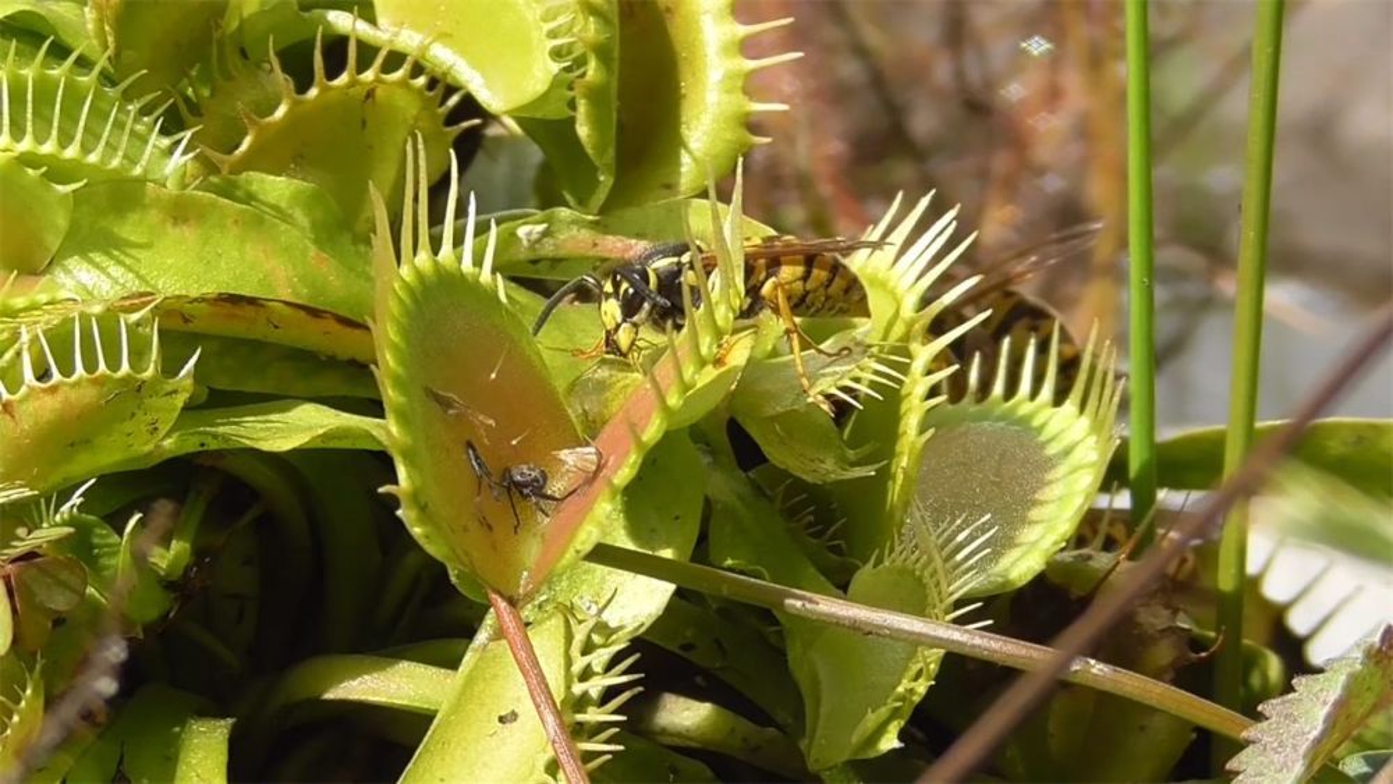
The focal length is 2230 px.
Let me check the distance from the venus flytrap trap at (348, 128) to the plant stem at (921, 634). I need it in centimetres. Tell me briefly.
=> 4.2 cm
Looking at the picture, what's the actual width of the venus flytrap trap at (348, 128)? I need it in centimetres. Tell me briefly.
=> Somewhere near 1.4 cm.
